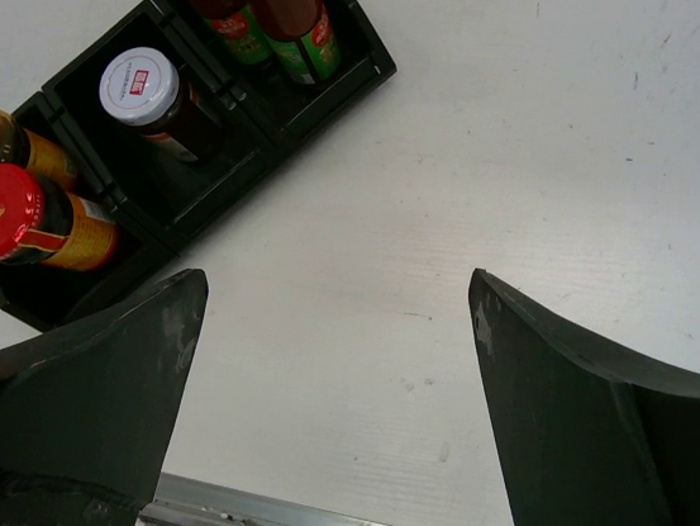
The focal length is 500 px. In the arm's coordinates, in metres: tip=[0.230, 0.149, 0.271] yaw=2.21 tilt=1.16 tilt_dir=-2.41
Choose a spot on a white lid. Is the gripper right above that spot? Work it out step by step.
White lid: at (138, 89)
Going straight down, the gripper lands at: (417, 334)
Error right in the picture ≈ -0.197 m
Error up in the picture ≈ 0.176 m
Picture right, in the arm's axes = (cos(yaw), sin(yaw)) = (cos(2.21), sin(2.21)) = (-0.597, 0.803)
Picture up, in the arm's axes = (-sin(yaw), cos(yaw)) = (-0.803, -0.597)
Move = error right · picture right + error up · picture up = -0.197 · (-0.597, 0.803) + 0.176 · (-0.803, -0.597) = (-0.024, -0.263) m
New position = tip + move = (0.230, 0.149) + (-0.024, -0.263) = (0.206, -0.114) m
Length of the move = √((-0.024)² + (-0.263)²) = 0.264 m
Lined up (within 0.02 m)? 0.264 ≥ 0.02, so no
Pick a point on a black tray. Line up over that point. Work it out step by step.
Black tray: at (313, 107)
Going straight down, the gripper lands at: (417, 334)
Error right in the picture ≈ -0.076 m
Error up in the picture ≈ 0.179 m
Picture right, in the arm's axes = (cos(yaw), sin(yaw)) = (cos(2.21), sin(2.21)) = (-0.597, 0.803)
Picture up, in the arm's axes = (-sin(yaw), cos(yaw)) = (-0.803, -0.597)
Move = error right · picture right + error up · picture up = -0.076 · (-0.597, 0.803) + 0.179 · (-0.803, -0.597) = (-0.098, -0.168) m
New position = tip + move = (0.230, 0.149) + (-0.098, -0.168) = (0.132, -0.019) m
Length of the move = √((-0.098)² + (-0.168)²) = 0.194 m
Lined up before the move (within 0.02 m)? 0.194 ≥ 0.02, so no
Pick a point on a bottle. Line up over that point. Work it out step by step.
Bottle: at (287, 0)
Going straight down, the gripper lands at: (417, 334)
Error right in the picture ≈ -0.072 m
Error up in the picture ≈ 0.219 m
Picture right, in the arm's axes = (cos(yaw), sin(yaw)) = (cos(2.21), sin(2.21)) = (-0.597, 0.803)
Picture up, in the arm's axes = (-sin(yaw), cos(yaw)) = (-0.803, -0.597)
Move = error right · picture right + error up · picture up = -0.072 · (-0.597, 0.803) + 0.219 · (-0.803, -0.597) = (-0.133, -0.189) m
New position = tip + move = (0.230, 0.149) + (-0.133, -0.189) = (0.097, -0.040) m
Length of the move = √((-0.133)² + (-0.189)²) = 0.231 m
Lined up before the move (within 0.02 m)? 0.231 ≥ 0.02, so no
